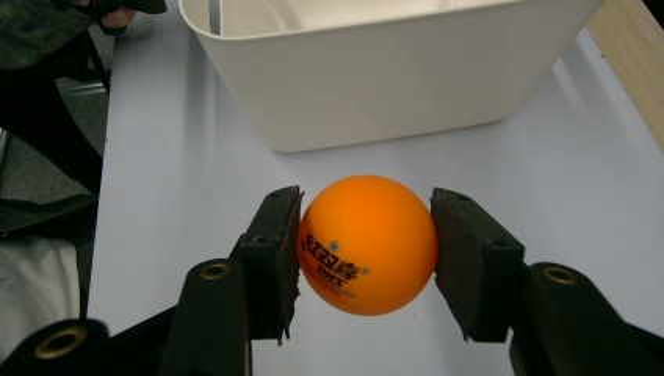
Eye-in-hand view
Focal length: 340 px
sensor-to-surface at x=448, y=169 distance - 30 centimetres
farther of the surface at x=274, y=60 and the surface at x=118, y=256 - The surface at x=118, y=256
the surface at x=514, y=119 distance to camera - 32 centimetres
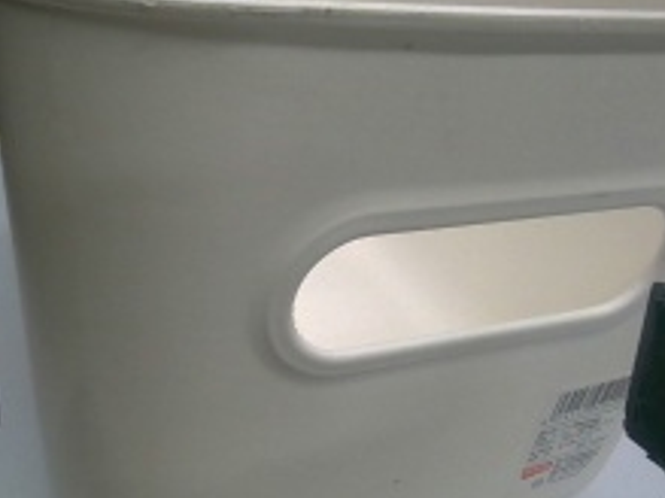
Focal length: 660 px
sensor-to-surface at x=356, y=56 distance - 10 centimetres
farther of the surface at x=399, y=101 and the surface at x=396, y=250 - The surface at x=396, y=250
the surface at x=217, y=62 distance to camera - 9 centimetres
